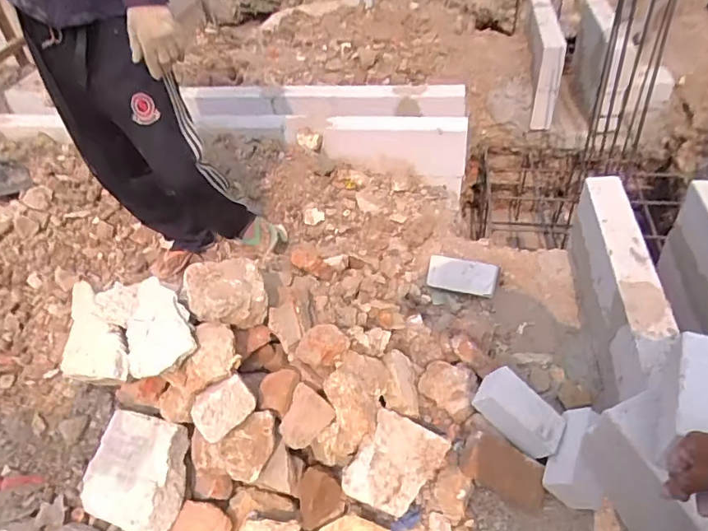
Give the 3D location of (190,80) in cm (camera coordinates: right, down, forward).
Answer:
(-68.2, -77.1, 214.6)

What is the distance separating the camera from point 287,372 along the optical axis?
1.017m

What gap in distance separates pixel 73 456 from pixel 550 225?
213.8 cm

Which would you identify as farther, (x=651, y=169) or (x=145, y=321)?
(x=651, y=169)

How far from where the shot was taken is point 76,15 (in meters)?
0.942

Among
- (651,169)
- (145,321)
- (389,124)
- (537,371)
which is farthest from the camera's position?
(651,169)

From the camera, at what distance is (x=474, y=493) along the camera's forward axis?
41.97 inches

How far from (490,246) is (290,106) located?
913 mm

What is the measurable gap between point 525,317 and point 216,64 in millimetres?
1644

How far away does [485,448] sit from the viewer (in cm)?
104.9

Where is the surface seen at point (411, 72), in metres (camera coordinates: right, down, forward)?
(0.248, -0.816, 2.167)

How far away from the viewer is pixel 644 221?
7.186ft

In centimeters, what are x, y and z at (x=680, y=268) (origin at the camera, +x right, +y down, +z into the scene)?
(84.4, 1.0, 128.3)

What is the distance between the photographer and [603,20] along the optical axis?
83.04 inches

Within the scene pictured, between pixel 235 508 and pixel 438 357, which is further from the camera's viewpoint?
pixel 438 357

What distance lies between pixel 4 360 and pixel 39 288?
251 mm

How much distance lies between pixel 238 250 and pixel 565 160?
145.5cm

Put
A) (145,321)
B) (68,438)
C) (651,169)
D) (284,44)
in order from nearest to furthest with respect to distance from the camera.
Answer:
1. (145,321)
2. (68,438)
3. (651,169)
4. (284,44)

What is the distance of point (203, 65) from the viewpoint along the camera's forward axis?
2151 mm

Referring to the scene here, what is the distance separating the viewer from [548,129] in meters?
2.123

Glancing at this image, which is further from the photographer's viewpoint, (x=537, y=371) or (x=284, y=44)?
(x=284, y=44)

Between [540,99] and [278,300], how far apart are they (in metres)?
1.489

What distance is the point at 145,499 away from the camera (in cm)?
88.7
